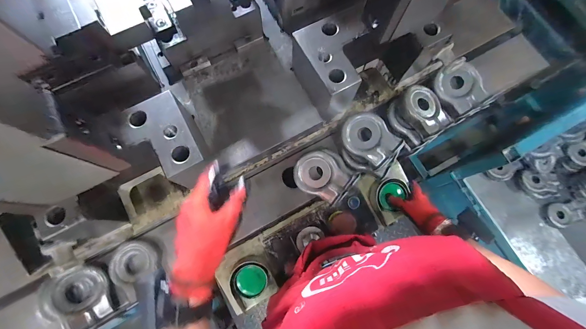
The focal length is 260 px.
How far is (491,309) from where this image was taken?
21.2 centimetres

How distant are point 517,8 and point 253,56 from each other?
1.705 meters

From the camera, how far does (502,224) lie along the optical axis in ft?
3.325

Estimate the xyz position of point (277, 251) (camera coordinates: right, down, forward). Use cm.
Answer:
(-3.4, 19.6, 59.6)

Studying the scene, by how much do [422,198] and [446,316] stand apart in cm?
40.5

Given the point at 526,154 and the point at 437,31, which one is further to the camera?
the point at 526,154

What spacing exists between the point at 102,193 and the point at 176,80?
0.823ft

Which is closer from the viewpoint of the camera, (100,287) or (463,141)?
(100,287)

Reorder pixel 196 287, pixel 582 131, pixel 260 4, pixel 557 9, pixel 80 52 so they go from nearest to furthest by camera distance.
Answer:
pixel 196 287, pixel 80 52, pixel 260 4, pixel 582 131, pixel 557 9

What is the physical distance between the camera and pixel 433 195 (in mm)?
1073

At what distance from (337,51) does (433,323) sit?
0.387 meters

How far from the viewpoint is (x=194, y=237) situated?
31.4 cm

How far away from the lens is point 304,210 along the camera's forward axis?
0.614 meters

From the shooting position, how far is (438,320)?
0.696 feet

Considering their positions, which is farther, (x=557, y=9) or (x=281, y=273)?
(x=557, y=9)

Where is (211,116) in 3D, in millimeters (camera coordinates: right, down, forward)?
(-159, -93, 516)

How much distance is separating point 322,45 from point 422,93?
0.982 feet

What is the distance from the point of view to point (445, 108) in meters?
0.632

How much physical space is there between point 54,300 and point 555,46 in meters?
2.124

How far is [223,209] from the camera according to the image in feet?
1.088

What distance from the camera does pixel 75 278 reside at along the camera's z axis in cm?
51.1

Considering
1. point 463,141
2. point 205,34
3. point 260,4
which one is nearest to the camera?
point 205,34

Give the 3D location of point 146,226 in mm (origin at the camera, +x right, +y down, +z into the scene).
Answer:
(-305, 130, 553)
